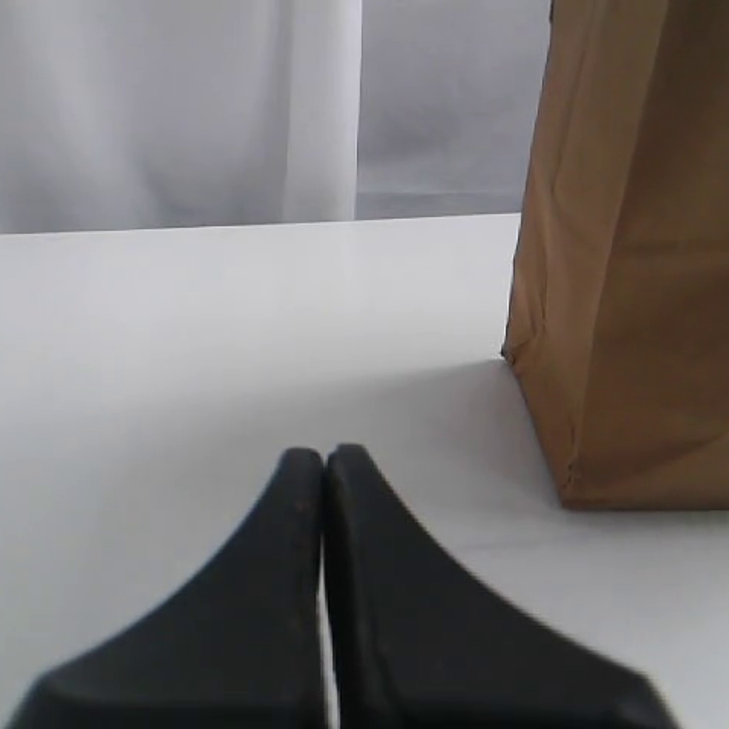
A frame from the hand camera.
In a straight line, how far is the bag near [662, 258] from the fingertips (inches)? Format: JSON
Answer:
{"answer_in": 8.8}
